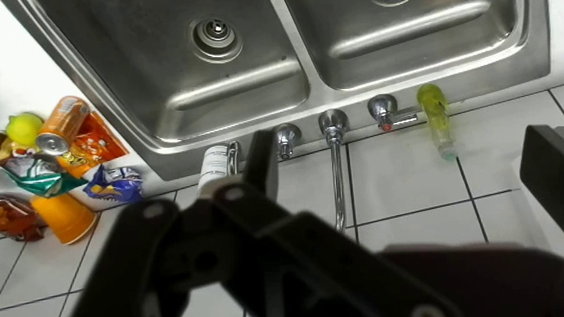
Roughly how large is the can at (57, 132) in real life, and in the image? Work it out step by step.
True size ≈ 11.8 cm
Endpoints: (46, 153), (77, 97)
Size in pixels = √((77 - 46)² + (153 - 97)²) = 64 px
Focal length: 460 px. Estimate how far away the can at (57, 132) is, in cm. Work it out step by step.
Distance = focal length · true size / size in pixels = 460 · 11.8 / 64 = 84.8 cm
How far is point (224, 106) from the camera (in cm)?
96.6
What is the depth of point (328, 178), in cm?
87.1
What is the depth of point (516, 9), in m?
0.75
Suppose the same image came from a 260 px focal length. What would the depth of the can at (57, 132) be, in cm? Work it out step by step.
Distance = focal length · true size / size in pixels = 260 · 11.8 / 64 = 47.9 cm
